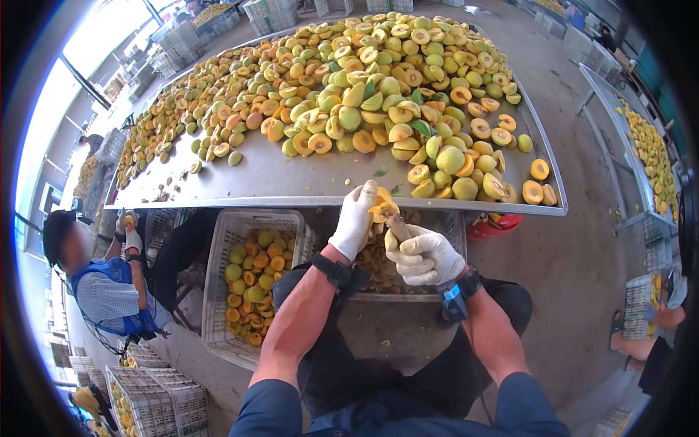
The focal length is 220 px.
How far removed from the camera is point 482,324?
29.6cm

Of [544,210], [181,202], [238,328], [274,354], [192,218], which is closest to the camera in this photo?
[274,354]

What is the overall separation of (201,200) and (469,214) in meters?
0.839

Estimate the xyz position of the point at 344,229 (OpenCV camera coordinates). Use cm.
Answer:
(-2.0, 0.7, 36.3)

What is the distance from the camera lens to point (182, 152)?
69.5 centimetres

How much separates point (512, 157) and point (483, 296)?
0.430 metres

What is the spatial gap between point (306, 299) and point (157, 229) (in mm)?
1142

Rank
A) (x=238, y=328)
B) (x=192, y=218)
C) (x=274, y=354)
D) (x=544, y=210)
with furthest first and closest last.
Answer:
1. (x=192, y=218)
2. (x=238, y=328)
3. (x=544, y=210)
4. (x=274, y=354)

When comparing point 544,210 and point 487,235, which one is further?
point 487,235

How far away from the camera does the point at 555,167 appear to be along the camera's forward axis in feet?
1.343

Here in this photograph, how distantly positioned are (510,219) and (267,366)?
2.370ft

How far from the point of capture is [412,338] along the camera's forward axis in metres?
0.749

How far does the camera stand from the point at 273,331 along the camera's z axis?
306mm

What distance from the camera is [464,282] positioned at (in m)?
0.320

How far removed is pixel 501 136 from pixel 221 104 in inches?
37.16

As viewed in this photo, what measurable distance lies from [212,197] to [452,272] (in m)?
0.684

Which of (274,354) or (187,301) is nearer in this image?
(274,354)

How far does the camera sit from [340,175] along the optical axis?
0.547 meters

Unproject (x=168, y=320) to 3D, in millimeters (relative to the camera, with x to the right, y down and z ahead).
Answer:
(-775, 392, 609)

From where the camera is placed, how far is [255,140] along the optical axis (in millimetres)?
631

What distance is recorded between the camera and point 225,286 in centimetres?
72.4

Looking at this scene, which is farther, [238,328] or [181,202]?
[238,328]

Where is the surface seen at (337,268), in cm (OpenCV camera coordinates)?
(-3.1, 6.8, 34.8)
